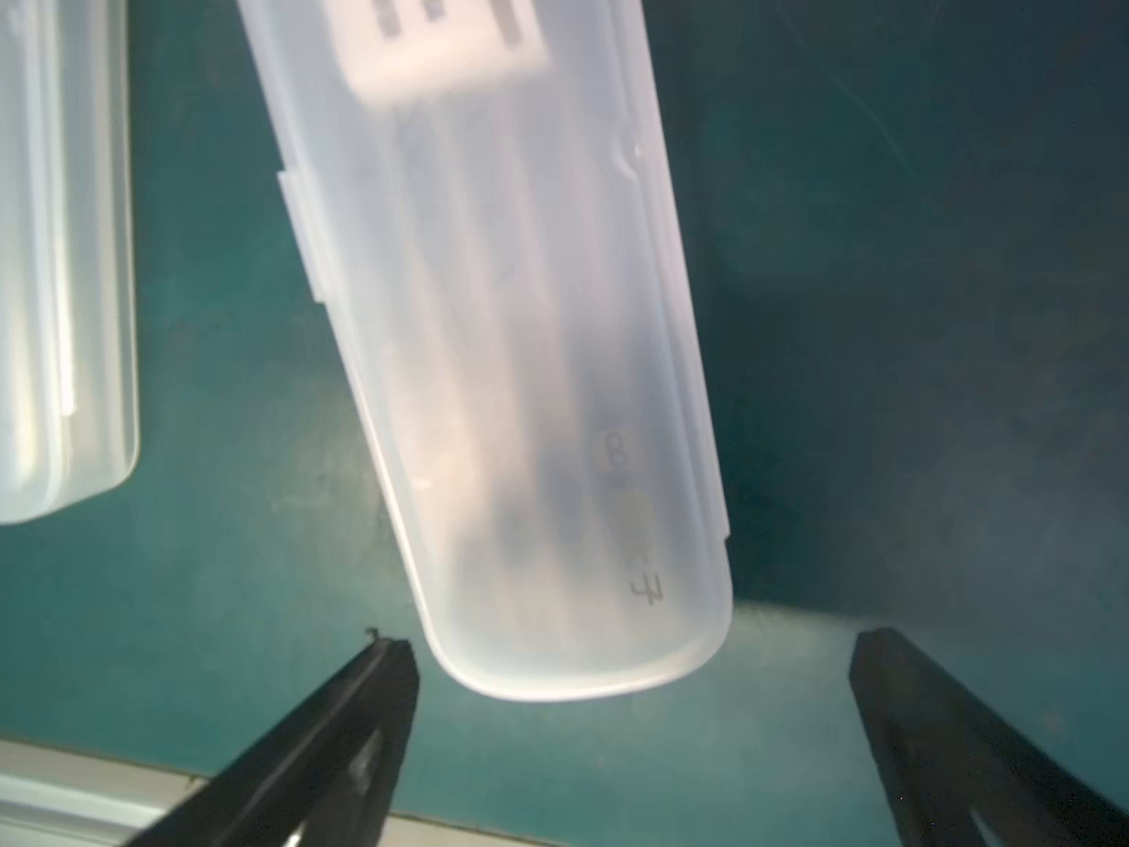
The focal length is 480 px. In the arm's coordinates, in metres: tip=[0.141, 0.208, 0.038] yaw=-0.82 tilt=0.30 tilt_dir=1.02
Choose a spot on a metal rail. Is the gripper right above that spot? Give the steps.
Metal rail: pixel (61, 796)
Where the gripper would land: (652, 615)
Error right in the picture ≈ -0.191 m
Error up in the picture ≈ -0.075 m
Picture right, in the arm's axes = (cos(yaw), sin(yaw)) = (cos(-0.82), sin(-0.82)) = (0.682, -0.731)
Picture up, in the arm's axes = (-sin(yaw), cos(yaw)) = (0.731, 0.682)
Move = error right · picture right + error up · picture up = -0.191 · (0.682, -0.731) + (-0.075) · (0.731, 0.682) = (-0.185, 0.088) m
Target = tip + move = (0.141, 0.208) + (-0.185, 0.088) = (-0.044, 0.296) m
Length of the move = √((-0.185)² + 0.088²) = 0.205 m
Lined up (within 0.02 m)? 0.205 ≥ 0.02, so no
